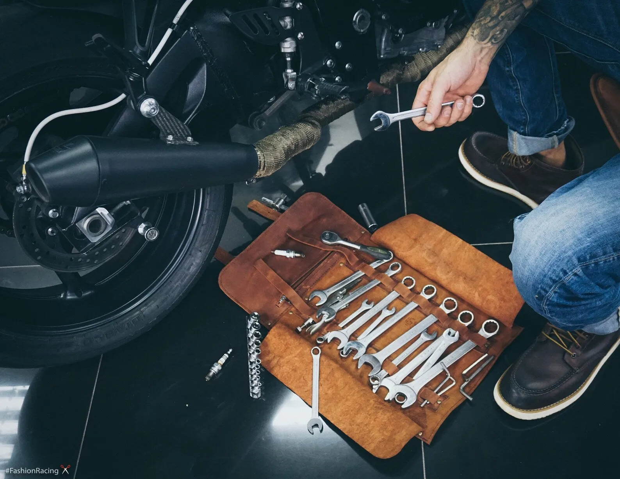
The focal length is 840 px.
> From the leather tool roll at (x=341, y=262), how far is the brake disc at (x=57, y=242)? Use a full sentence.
The Euclidean distance from the leather tool roll at (x=341, y=262) to the brake disc at (x=57, y=242) measures 0.58 metres.
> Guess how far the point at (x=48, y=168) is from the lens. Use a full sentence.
The camera sees the point at (x=48, y=168) at a depth of 1.34 metres.
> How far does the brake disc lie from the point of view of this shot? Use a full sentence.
The camera is separated from the brake disc by 1.57 metres.
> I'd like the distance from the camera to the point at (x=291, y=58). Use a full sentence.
Measured from the camera, the point at (x=291, y=58) is 1.60 metres away.
